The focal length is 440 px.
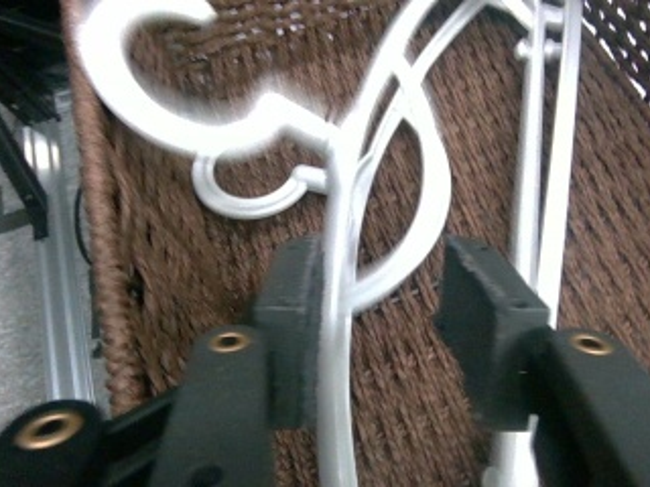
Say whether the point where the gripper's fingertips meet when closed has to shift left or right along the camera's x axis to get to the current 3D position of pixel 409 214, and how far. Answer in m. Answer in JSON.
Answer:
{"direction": "right", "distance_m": 0.031}

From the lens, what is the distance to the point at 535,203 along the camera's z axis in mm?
226

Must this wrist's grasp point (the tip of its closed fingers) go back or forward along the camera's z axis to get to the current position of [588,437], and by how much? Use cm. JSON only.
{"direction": "back", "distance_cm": 6.0}

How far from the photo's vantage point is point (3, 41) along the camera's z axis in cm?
99.1

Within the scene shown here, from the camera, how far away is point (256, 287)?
226 millimetres

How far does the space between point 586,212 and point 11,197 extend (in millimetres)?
1237

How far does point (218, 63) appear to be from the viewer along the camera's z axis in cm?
27.9

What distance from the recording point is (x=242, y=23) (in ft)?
0.877

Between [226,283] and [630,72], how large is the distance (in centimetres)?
25.9

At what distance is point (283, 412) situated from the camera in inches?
3.08

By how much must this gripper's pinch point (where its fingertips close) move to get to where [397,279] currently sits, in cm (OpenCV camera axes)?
(2.2, 1.0, 10.8)

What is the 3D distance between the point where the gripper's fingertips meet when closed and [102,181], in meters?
0.080

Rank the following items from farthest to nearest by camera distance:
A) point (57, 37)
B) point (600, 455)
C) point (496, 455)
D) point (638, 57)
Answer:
point (57, 37)
point (638, 57)
point (496, 455)
point (600, 455)

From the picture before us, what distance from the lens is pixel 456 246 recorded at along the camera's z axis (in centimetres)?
10.5

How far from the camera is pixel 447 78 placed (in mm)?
268

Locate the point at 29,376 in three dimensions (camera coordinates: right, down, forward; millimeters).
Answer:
(-605, 273, 924)

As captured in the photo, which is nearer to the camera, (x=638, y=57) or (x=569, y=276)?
(x=569, y=276)

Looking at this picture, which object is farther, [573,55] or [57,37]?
[57,37]

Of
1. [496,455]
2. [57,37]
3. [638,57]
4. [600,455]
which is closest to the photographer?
[600,455]

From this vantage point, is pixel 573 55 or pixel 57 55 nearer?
pixel 573 55

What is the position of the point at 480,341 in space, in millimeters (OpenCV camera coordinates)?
(29, 19, 82)

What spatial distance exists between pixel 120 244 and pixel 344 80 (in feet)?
0.634

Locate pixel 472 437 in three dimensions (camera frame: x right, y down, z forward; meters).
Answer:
(0.067, 0.089, 0.198)

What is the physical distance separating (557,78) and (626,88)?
3.9 cm

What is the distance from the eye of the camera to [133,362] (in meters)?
0.109

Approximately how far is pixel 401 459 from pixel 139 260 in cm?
14.7

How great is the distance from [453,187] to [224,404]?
0.209 m
